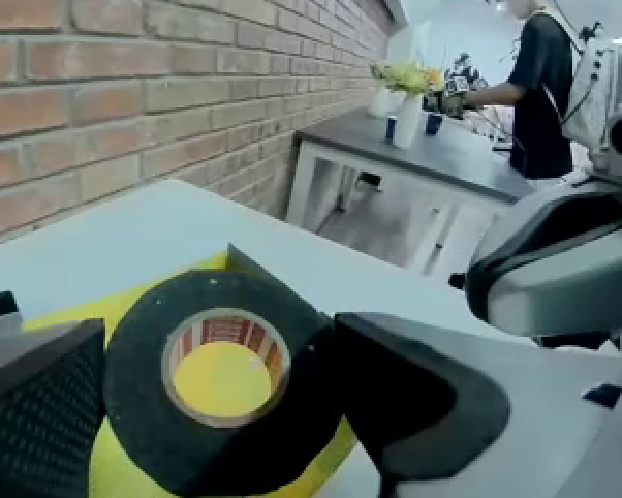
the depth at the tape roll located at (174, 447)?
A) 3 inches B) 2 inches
A) 3 inches

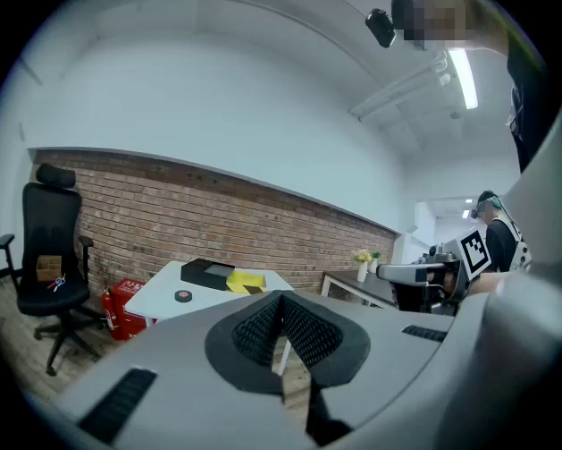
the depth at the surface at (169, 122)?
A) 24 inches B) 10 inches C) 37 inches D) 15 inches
A) 24 inches

